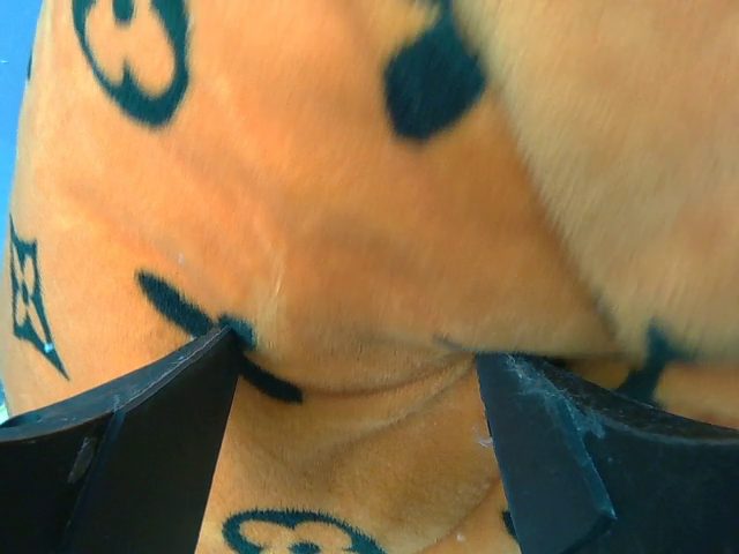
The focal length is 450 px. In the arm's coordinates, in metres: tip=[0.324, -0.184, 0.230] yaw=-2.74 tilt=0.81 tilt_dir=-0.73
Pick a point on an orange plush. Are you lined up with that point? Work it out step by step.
Orange plush: at (390, 189)
Where the gripper would land if lowered straight down: (355, 337)
Error right in the picture ~ 0.024 m
Error up in the picture ~ 0.046 m
Picture right, in the arm's axes = (cos(yaw), sin(yaw)) = (cos(-2.74), sin(-2.74)) = (-0.920, -0.391)
Picture up, in the arm's axes = (-sin(yaw), cos(yaw)) = (0.391, -0.920)
Move = error right * picture right + error up * picture up = 0.024 * (-0.920, -0.391) + 0.046 * (0.391, -0.920) = (-0.004, -0.052) m
Target = tip + move = (0.324, -0.184) + (-0.004, -0.052) = (0.320, -0.236) m
Length of the move = sqrt((-0.004)**2 + (-0.052)**2) = 0.052 m
Lined up (within 0.02 m)? 0.052 >= 0.02, so no
